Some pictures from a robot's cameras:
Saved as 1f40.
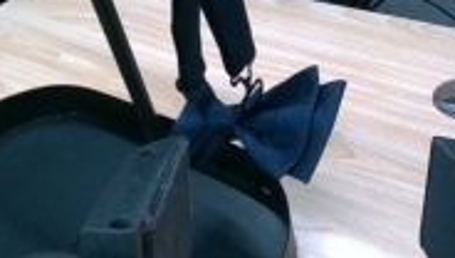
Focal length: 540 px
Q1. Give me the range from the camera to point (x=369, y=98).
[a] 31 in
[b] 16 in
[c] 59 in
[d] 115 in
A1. b

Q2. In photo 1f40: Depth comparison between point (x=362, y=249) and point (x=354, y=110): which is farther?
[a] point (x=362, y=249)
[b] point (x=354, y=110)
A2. b

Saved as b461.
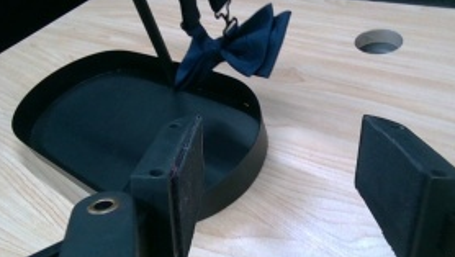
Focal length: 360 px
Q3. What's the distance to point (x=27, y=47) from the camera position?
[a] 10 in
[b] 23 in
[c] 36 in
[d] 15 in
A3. b

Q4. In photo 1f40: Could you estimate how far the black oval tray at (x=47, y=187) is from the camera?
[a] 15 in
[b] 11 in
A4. a

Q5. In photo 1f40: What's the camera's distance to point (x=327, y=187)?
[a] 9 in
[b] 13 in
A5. b

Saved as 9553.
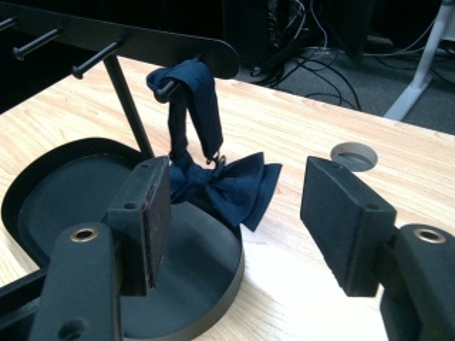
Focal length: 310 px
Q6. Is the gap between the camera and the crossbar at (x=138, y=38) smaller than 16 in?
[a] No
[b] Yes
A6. b

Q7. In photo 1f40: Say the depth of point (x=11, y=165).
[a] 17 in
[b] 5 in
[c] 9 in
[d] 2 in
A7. a

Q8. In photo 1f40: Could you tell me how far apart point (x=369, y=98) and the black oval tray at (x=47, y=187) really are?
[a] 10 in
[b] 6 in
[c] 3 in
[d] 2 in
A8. a

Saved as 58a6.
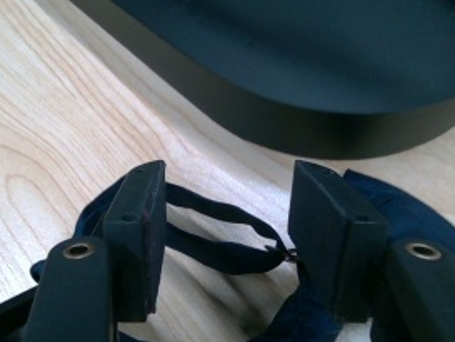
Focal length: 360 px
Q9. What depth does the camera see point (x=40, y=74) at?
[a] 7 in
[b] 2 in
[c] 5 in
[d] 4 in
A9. a

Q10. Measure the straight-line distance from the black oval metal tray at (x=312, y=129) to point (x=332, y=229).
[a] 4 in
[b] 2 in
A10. b

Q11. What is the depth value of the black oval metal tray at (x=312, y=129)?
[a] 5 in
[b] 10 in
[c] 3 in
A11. a

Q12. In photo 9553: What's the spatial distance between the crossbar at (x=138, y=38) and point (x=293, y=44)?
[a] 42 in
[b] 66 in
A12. b

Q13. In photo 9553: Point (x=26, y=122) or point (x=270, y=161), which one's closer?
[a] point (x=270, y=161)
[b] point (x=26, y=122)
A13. a

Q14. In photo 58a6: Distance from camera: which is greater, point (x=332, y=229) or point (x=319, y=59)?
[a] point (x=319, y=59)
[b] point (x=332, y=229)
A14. a

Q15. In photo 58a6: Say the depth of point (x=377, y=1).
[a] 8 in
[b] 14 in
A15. a

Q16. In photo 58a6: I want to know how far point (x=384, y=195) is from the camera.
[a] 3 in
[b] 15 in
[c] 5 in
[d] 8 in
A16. c

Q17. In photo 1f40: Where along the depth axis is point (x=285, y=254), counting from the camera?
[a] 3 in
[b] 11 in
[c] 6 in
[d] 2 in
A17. b

